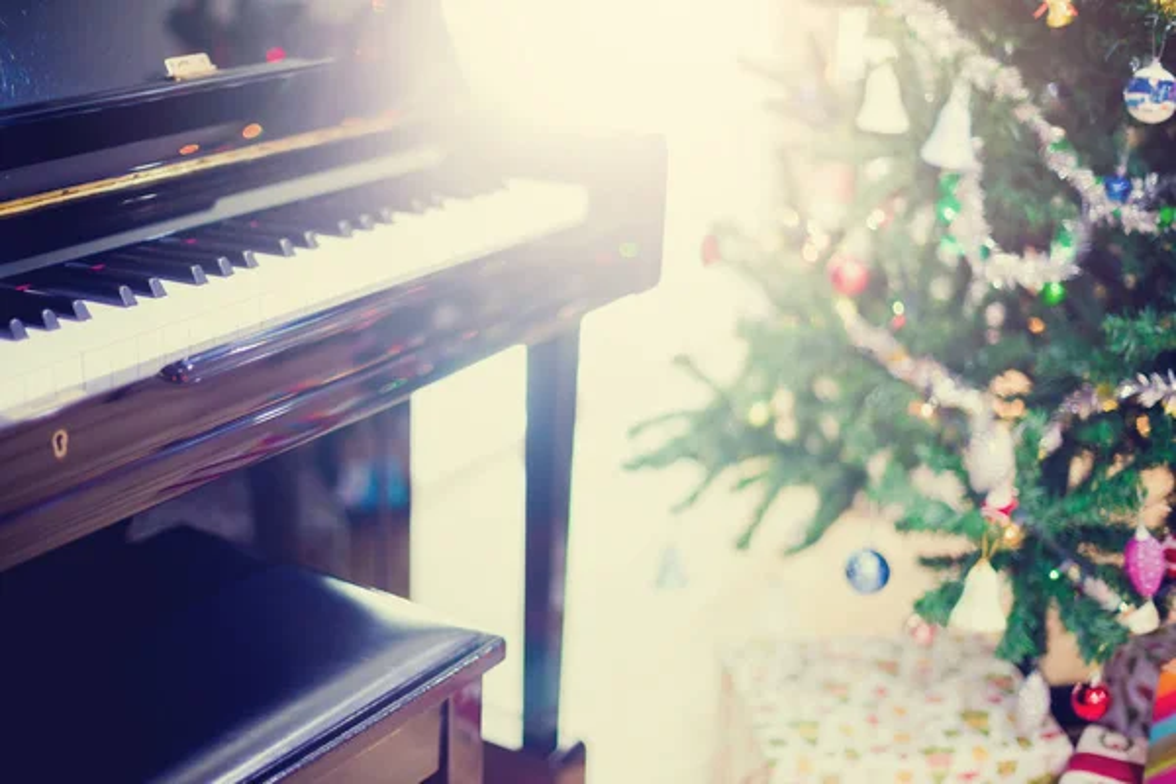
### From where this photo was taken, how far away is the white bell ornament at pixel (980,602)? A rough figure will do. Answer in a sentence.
The white bell ornament at pixel (980,602) has a depth from the camera of 1.9 meters.

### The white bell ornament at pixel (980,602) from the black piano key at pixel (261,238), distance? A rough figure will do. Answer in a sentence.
The white bell ornament at pixel (980,602) and the black piano key at pixel (261,238) sit about 0.8 meters from each other.

